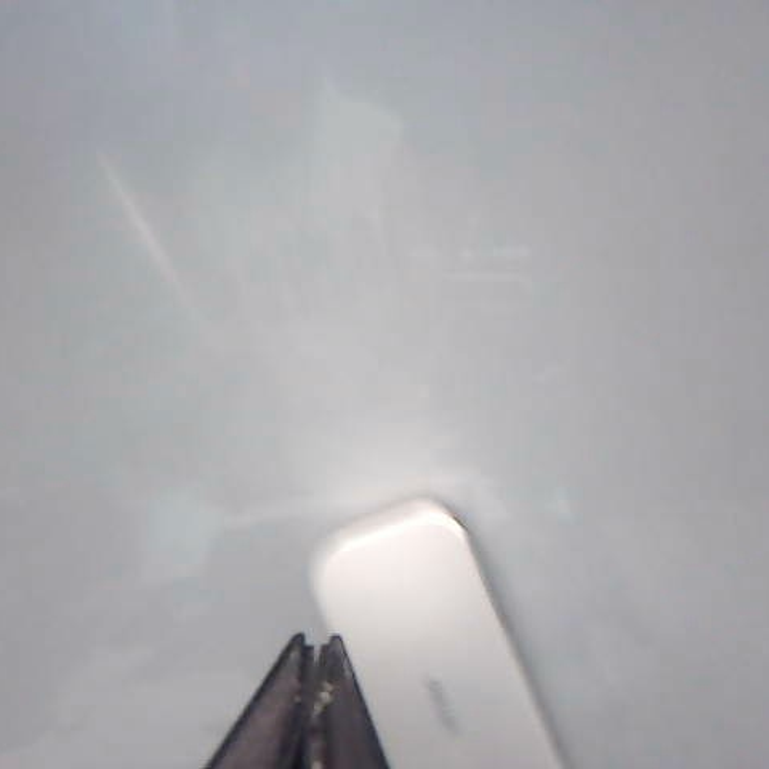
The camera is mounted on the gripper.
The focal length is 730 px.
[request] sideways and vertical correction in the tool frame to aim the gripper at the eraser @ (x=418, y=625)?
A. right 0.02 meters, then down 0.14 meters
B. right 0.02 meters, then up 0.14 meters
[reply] A. right 0.02 meters, then down 0.14 meters
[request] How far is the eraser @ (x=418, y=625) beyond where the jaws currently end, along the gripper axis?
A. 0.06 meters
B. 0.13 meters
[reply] B. 0.13 meters
